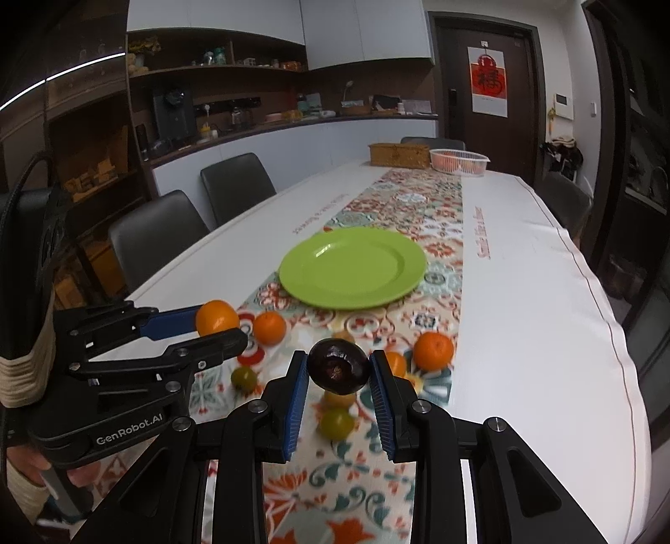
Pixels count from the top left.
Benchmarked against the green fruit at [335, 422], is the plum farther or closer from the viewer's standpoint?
closer
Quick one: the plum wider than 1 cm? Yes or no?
yes
